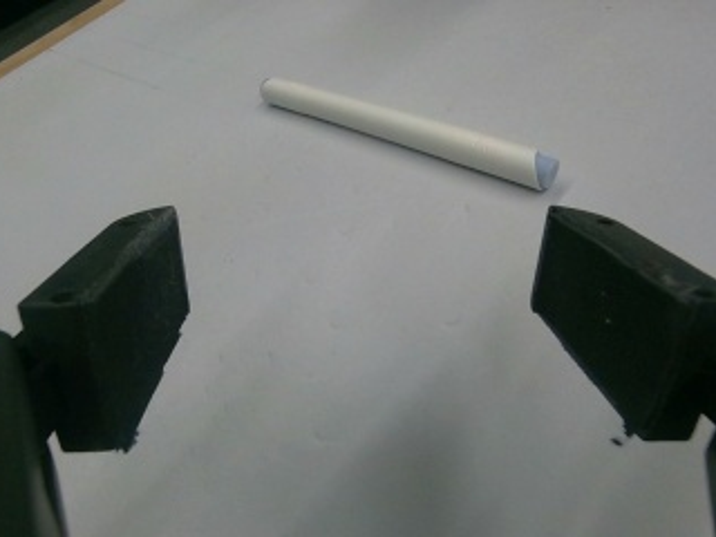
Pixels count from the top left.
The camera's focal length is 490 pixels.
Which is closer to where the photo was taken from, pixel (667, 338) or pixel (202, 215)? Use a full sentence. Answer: Of pixel (667, 338) and pixel (202, 215), the shallower in depth is pixel (667, 338).
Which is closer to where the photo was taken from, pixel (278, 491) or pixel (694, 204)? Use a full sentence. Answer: Of pixel (278, 491) and pixel (694, 204), the shallower in depth is pixel (278, 491).
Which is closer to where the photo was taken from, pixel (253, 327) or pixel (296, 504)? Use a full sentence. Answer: Of pixel (253, 327) and pixel (296, 504), the shallower in depth is pixel (296, 504).
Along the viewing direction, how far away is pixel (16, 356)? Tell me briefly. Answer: The picture puts pixel (16, 356) at a depth of 6.6 centimetres.
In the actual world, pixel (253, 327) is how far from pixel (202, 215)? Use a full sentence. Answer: A string stretched from pixel (253, 327) to pixel (202, 215) would measure 6.5 centimetres.
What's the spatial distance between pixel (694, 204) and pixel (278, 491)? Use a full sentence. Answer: Measured in 3D, the distance from pixel (694, 204) to pixel (278, 491) is 15.3 centimetres.
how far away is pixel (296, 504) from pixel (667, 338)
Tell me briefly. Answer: Between pixel (667, 338) and pixel (296, 504), the distance is 9.4 centimetres.
